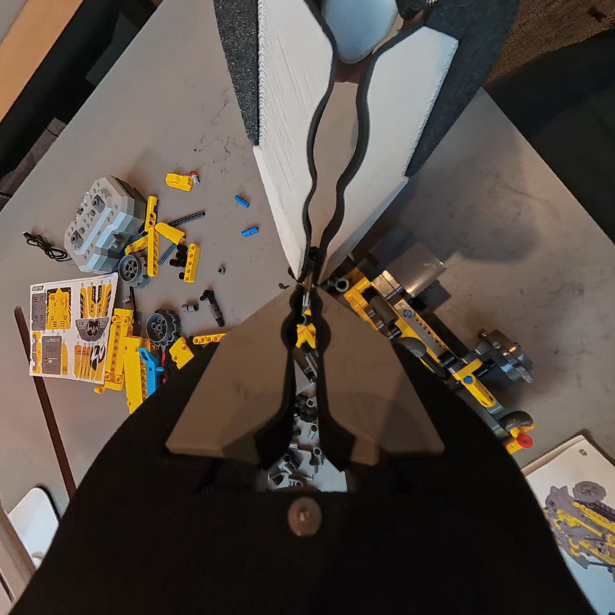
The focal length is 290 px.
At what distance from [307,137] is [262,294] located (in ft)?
0.580

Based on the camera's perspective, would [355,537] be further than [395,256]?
No

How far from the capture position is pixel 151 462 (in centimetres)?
6.1

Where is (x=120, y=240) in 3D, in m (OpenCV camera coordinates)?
(-0.206, -0.074, 0.321)

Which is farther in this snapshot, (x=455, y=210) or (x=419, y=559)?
(x=455, y=210)

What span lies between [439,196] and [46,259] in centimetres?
49.5

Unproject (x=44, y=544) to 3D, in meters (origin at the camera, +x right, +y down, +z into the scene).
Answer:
(-0.344, 0.311, 0.369)

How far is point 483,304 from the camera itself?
0.671 feet

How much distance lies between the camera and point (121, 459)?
6.1 centimetres

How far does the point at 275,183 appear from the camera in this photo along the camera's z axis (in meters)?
0.118

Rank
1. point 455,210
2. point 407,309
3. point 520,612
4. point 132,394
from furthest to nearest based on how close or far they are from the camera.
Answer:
point 132,394
point 455,210
point 407,309
point 520,612

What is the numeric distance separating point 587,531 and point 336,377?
22.6cm

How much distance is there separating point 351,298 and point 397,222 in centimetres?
10.4

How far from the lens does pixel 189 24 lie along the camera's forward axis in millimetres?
320

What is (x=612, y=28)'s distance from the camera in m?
0.278

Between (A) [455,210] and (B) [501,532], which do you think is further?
(A) [455,210]

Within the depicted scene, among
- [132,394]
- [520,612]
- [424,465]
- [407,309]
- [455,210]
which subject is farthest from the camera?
[132,394]

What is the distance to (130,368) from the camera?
30.8 cm

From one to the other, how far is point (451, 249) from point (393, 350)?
0.157 m

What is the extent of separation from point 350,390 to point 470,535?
3.8 centimetres

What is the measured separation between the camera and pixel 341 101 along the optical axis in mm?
252

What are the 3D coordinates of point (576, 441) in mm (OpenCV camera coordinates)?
(172, 85, 180)

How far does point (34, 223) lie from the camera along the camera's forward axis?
0.414 meters
